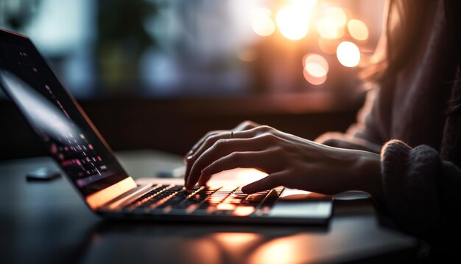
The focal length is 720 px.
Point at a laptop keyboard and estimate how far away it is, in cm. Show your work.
Pixel: (204, 200)
Edge pixels: (123, 209), (277, 198)
Apparent span = sqrt((277 - 123)^2 + (209 - 198)^2) = 154 px
Physical span: about 13.0 cm
Depth = focal length * physical span / apparent span = 720 * 13.0 / 154 = 60.8 cm
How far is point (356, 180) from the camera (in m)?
0.61
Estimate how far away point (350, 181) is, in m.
0.61
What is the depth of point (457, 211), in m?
0.58
